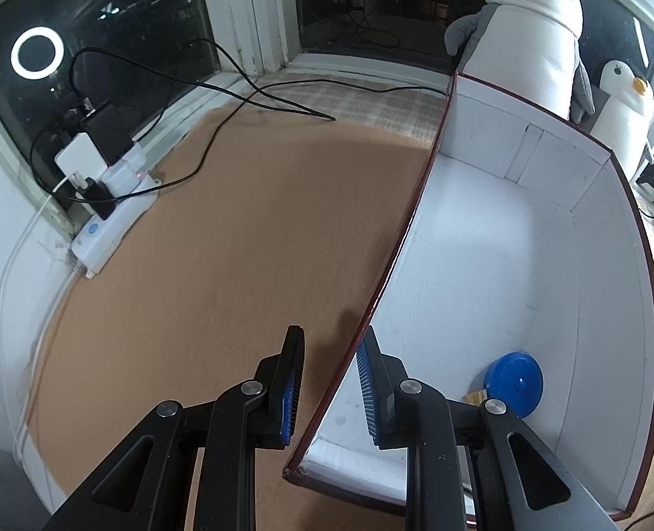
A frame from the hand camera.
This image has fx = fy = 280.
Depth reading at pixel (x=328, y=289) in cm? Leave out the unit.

20.8

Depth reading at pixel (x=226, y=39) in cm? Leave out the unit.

34.3

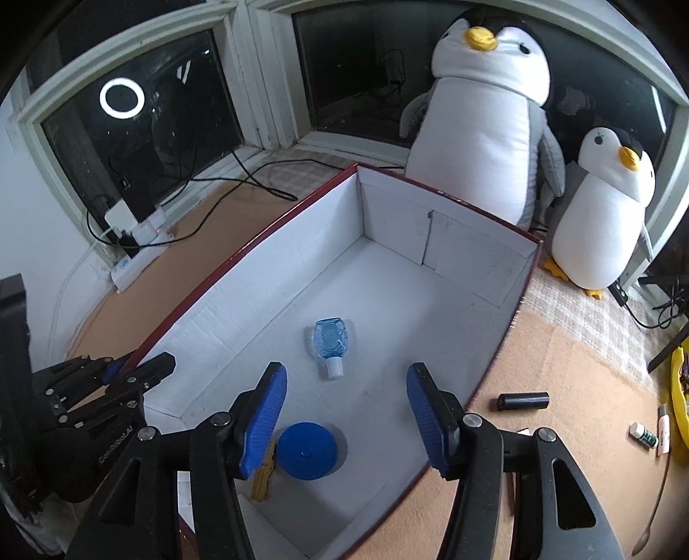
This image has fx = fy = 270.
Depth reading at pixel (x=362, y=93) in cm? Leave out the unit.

37.9

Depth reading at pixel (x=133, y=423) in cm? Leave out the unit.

10.1

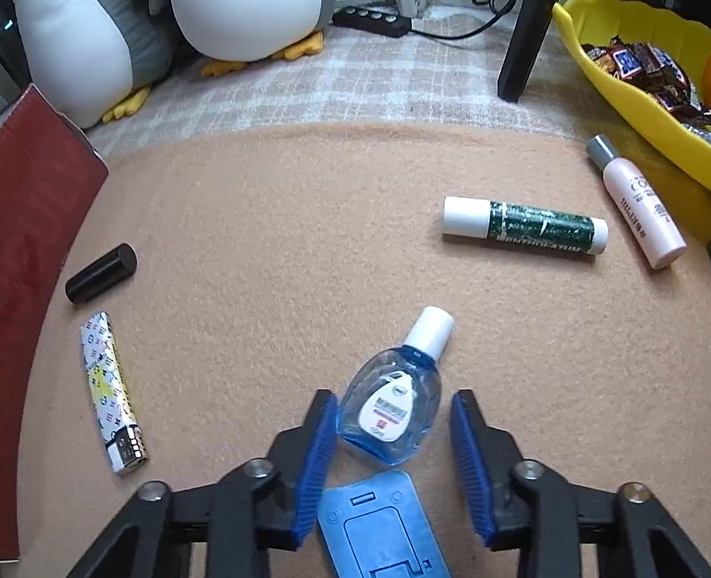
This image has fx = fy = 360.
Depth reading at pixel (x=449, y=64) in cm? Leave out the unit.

20.4

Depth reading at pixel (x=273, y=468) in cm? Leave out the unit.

7.7

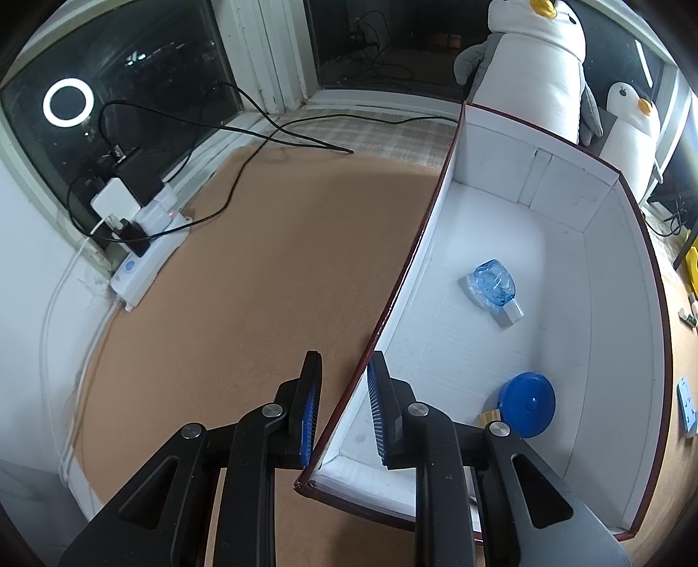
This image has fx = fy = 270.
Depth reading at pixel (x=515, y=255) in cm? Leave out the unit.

22.2

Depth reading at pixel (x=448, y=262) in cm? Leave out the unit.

22.4

